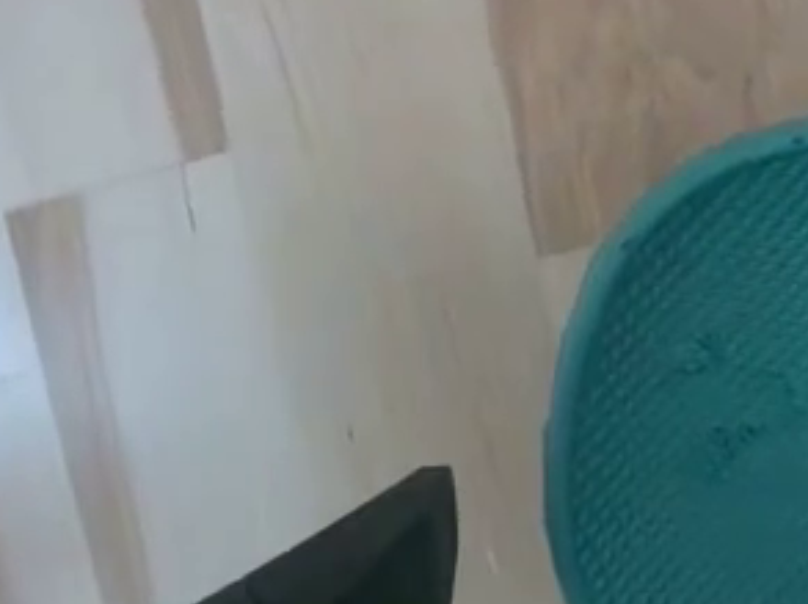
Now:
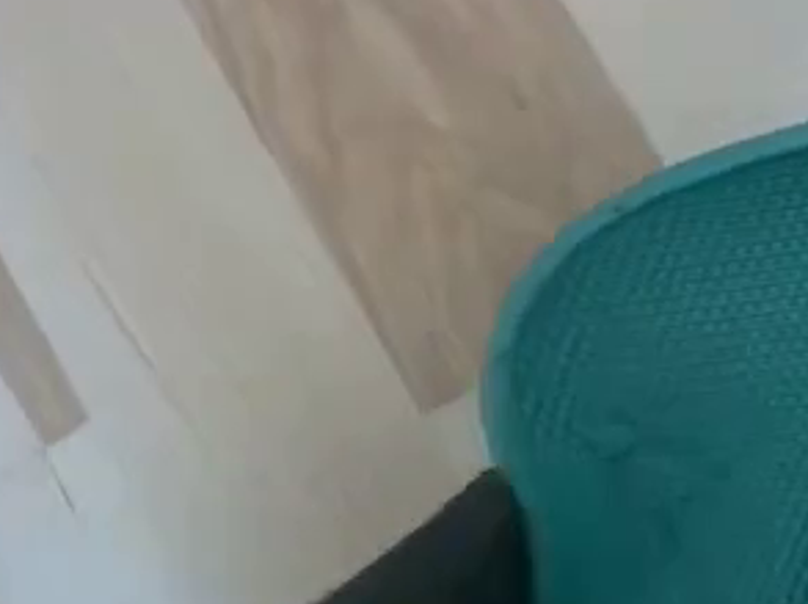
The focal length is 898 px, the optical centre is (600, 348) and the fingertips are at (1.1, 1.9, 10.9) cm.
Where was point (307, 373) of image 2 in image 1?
[439, 181]
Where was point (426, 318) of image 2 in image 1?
[570, 164]
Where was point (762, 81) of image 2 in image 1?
out of view
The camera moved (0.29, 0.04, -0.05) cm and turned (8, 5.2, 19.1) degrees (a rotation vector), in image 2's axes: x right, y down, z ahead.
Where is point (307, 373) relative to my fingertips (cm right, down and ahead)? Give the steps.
In image 1: (439, 181)
Lens distortion: small
Corrected for the turn = (439, 181) rotated by (-8, -5.2, -19.1) degrees = (331, 379)
Shift in x = 331 - 307 = 24 px
Pixels from centre = 331 - 600 = -269 px
Depth = (focal length × move right - pixels from centre × move ahead) / shift = (898 × 0.29 - (-269) × (-0.05)) / 24 = (260.42 - 13.45) / 24 = 246.97 / 24 = 10.3 cm
Right of the camera = (x - centre x) × depth / focal length = (307 - 600) × 10.3 / 898 = -3.4 cm
Down from the camera = (y - centre y) × depth / focal length = (373 - 348) × 10.3 / 898 = 0.3 cm
Offset = (right, down, depth) - fingertips = (-3.4, 0.3, 10.3) - (1.1, 1.9, 10.9) = (-4.5, -1.6, -0.6) cm
Between the fingers? maybe
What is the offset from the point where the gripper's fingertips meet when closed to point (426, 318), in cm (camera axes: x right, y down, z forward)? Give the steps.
In image 1: (570, 164)
Lens distortion: small
Corrected for the turn = (570, 164) rotated by (-8, -5.2, -19.1) degrees = (453, 322)
Shift in x = 453 - 426 = 27 px
Pixels from centre = 453 - 600 = -147 px
Depth = (focal length × move right - pixels from centre × move ahead) / shift = (898 × 0.29 - (-147) × (-0.05)) / 27 = (260.42 - 7.35) / 27 = 253.07 / 27 = 9.4 cm
Right of the camera = (x - centre x) × depth / focal length = (426 - 600) × 9.4 / 898 = -1.8 cm
Down from the camera = (y - centre y) × depth / focal length = (318 - 348) × 9.4 / 898 = -0.3 cm
Offset = (right, down, depth) - fingertips = (-1.8, -0.3, 9.4) - (1.1, 1.9, 10.9) = (-2.9, -2.2, -1.5) cm
Between the fingers? no
